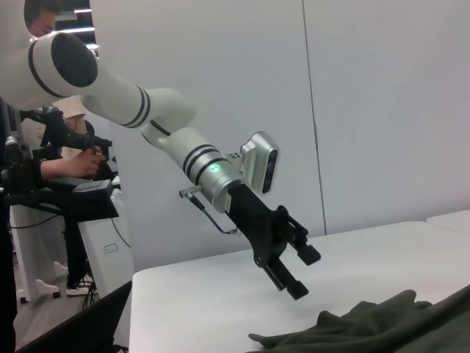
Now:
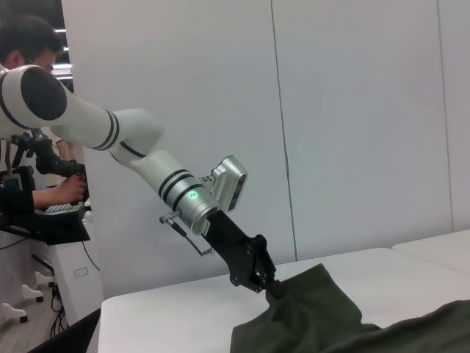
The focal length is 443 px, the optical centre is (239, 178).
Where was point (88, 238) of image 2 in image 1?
[117, 215]
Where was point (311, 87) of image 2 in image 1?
[341, 55]
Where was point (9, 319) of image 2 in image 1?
[43, 294]
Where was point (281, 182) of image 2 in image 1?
[310, 155]
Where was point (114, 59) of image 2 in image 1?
[139, 30]
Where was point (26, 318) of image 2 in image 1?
[58, 293]
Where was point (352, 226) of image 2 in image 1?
[383, 200]
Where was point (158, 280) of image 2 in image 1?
[187, 254]
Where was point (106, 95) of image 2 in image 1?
[131, 68]
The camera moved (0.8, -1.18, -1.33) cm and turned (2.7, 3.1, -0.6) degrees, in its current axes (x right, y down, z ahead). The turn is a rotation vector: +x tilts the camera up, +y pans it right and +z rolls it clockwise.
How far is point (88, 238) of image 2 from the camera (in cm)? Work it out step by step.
Same point in image 1: (117, 215)
Lens distortion: small
Without the rotation = (117, 215) rotated by (-2.7, -3.1, 0.6) degrees = (90, 235)
Shift in y = 235 - 238 = -3 px, too small to triangulate
Estimated depth ≈ 158.5 cm
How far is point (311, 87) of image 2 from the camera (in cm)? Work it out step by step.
Same point in image 1: (341, 55)
Lens distortion: small
Without the rotation = (341, 55) rotated by (-2.7, -3.1, 0.6) degrees = (316, 79)
Shift in y = 79 - 87 = -8 px, too small to triangulate
Estimated depth ≈ 91.2 cm
